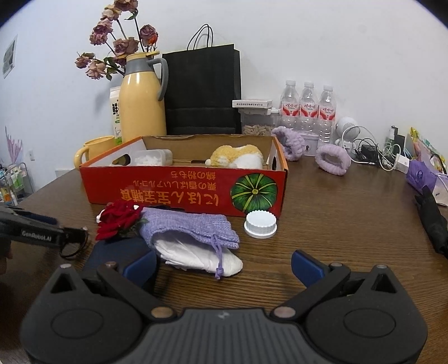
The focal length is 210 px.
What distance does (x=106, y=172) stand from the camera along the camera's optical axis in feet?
0.905

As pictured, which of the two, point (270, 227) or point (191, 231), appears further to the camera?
point (270, 227)

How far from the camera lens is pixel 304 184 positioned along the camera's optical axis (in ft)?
1.254

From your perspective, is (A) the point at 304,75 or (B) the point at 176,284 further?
(A) the point at 304,75

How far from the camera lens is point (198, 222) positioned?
21.1 centimetres

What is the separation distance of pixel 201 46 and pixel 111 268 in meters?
0.770

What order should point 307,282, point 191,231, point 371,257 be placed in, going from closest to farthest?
point 307,282 → point 191,231 → point 371,257

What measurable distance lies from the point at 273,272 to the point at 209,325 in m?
0.157

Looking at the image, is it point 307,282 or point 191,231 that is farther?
point 191,231

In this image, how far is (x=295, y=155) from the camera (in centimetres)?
48.8

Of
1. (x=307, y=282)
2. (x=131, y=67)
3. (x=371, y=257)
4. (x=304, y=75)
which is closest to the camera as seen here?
(x=307, y=282)

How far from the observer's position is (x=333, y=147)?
0.421m

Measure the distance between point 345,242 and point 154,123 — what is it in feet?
1.751

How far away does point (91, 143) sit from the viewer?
19.51 inches

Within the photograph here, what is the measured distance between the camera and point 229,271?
18.4 cm

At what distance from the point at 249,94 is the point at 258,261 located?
610mm

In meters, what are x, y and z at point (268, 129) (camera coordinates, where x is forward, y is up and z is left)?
(0.559, 0.208, -0.125)

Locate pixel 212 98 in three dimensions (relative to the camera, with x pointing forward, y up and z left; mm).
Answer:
(571, 311, 35)

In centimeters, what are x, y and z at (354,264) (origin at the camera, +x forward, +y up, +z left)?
(19.3, -7.0, -14.6)

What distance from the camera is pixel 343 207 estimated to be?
0.303m

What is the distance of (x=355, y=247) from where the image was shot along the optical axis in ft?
0.713

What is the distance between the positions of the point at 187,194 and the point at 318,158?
34.0 cm

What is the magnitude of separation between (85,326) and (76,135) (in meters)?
1.209
